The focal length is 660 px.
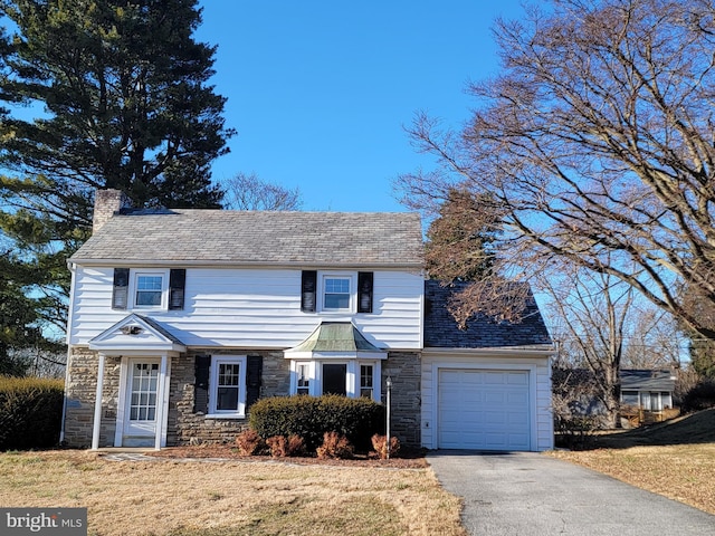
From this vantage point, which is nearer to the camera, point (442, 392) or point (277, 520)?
point (277, 520)

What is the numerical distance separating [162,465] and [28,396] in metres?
4.72

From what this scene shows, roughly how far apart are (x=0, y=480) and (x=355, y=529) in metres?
7.32

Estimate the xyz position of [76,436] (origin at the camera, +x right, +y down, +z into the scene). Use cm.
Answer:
(-724, 434, 1689)

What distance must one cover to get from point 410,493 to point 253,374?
25.6ft

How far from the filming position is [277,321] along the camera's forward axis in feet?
56.8

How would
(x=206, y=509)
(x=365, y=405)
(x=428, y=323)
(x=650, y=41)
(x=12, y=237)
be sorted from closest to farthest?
(x=206, y=509) → (x=650, y=41) → (x=365, y=405) → (x=428, y=323) → (x=12, y=237)

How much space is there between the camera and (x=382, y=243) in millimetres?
18281

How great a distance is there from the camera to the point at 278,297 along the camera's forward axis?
17.5 metres

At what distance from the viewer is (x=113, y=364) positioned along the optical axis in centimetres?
1719

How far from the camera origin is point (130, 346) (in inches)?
650

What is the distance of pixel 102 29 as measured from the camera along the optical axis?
87.4ft

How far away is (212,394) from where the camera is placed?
17.0 m

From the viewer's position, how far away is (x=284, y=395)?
16.9 meters

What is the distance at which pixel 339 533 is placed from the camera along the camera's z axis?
7574 millimetres

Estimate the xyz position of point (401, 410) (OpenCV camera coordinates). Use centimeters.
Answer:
(113, 366, 1681)

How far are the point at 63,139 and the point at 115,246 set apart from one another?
1073 cm

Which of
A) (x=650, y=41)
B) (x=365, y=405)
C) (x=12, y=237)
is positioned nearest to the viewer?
(x=650, y=41)

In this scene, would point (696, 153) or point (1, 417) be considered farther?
point (1, 417)

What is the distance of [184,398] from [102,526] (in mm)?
9226

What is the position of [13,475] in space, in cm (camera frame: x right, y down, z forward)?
(-640, 386, 1220)

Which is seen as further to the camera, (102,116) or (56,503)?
(102,116)

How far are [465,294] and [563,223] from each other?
2487 millimetres
